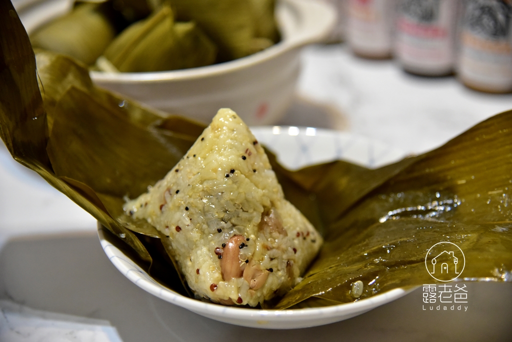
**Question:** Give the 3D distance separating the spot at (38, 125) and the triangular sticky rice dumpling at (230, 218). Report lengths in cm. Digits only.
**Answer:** 10.1

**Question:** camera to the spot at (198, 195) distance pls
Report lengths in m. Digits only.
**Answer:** 0.308

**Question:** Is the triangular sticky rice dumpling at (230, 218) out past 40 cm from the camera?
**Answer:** Nope

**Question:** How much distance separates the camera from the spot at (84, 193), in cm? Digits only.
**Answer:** 31.9

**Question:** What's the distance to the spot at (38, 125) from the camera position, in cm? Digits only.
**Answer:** 32.4

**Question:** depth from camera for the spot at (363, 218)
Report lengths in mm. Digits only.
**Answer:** 362

